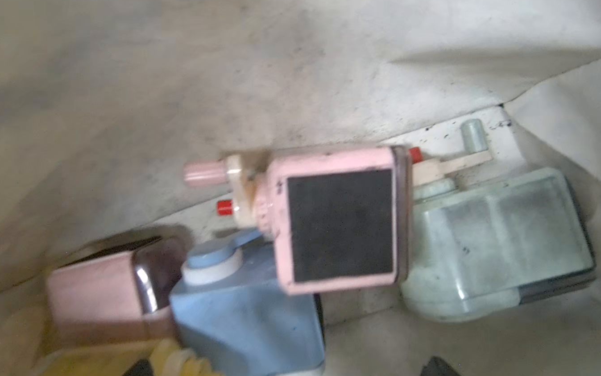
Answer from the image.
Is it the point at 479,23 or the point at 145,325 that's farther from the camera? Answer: the point at 145,325
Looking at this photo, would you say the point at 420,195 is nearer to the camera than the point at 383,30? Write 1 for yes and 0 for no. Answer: 0
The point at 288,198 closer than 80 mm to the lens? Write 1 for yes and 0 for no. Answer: 0
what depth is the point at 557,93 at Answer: approx. 145 mm
